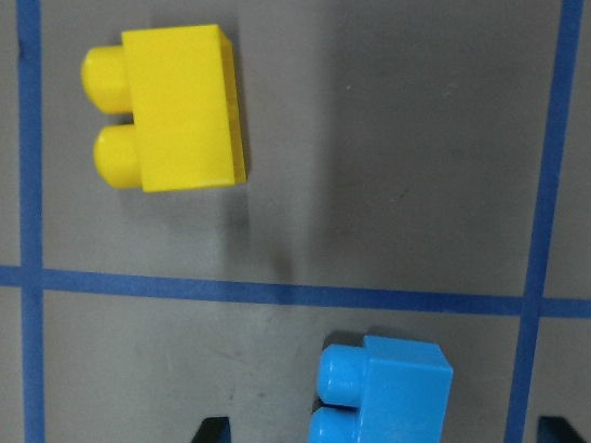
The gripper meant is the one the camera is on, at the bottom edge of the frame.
Question: How far are the tips of the gripper jaws from the yellow block in inches? Round it. Reply in plain English.
Answer: The separation between the fingertips and the yellow block measures 6 inches.

